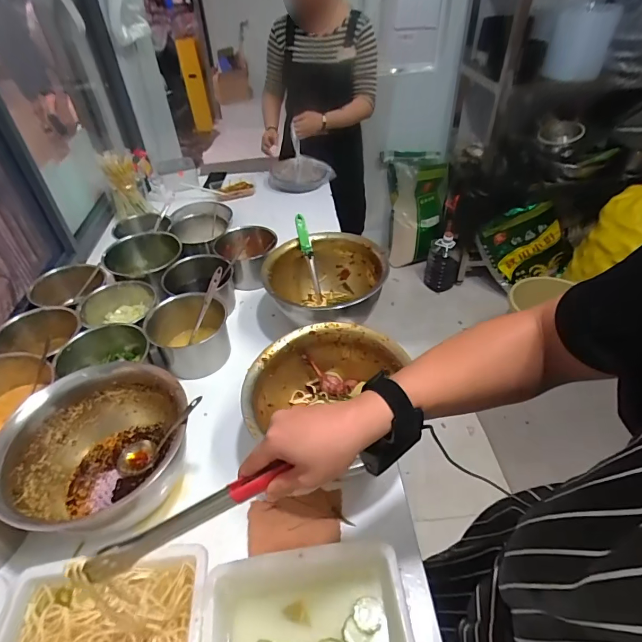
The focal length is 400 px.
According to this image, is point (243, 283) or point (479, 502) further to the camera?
point (479, 502)

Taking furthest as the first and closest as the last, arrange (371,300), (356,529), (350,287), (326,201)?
(326,201) → (350,287) → (371,300) → (356,529)

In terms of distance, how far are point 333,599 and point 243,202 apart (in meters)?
1.279

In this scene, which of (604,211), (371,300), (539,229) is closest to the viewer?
(371,300)

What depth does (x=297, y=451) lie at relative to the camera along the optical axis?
373 millimetres

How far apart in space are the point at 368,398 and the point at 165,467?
1.269ft

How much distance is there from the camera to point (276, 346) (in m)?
0.743

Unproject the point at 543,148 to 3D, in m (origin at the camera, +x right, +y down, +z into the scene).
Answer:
(1.047, -0.812, 1.885)

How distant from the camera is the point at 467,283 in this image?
226.7 centimetres

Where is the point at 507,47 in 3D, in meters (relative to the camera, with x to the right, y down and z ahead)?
(0.800, -1.173, 1.718)

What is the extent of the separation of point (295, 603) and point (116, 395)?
1.538ft

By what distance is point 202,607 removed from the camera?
1.631 ft

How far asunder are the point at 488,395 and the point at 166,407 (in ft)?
1.917

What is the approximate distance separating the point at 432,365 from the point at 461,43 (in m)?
2.343

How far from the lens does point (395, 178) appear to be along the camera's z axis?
7.227ft

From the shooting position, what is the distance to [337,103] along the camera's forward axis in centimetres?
147.3

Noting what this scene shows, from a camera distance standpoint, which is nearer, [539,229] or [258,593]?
[258,593]

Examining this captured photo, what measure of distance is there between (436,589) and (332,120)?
136.4 centimetres

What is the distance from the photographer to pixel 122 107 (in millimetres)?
1526

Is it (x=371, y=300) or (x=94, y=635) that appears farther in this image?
(x=371, y=300)

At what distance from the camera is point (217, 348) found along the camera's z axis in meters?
0.859

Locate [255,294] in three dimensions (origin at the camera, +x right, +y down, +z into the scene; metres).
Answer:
(-0.178, -0.071, 1.087)

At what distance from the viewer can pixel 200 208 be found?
4.468 feet
